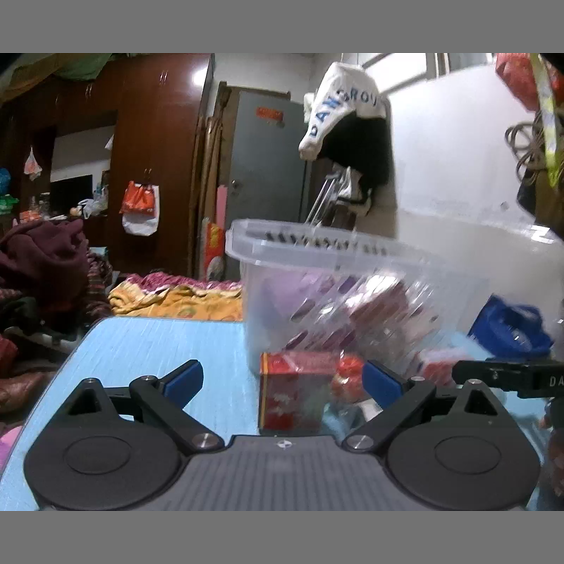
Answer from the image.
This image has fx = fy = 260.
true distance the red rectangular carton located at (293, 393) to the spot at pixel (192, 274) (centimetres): 235
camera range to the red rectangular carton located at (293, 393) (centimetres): 16
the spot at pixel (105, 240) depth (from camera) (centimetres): 194
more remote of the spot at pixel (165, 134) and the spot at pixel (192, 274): spot at pixel (192, 274)
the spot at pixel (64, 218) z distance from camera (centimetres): 176
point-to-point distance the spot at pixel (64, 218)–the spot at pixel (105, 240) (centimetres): 57
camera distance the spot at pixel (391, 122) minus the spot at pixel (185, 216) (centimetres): -99
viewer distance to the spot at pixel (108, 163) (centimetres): 202
